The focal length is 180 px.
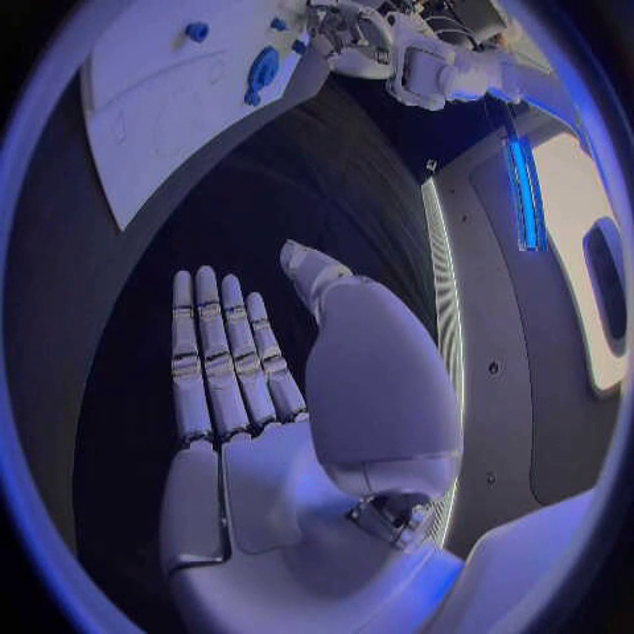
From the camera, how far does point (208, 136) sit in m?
0.170
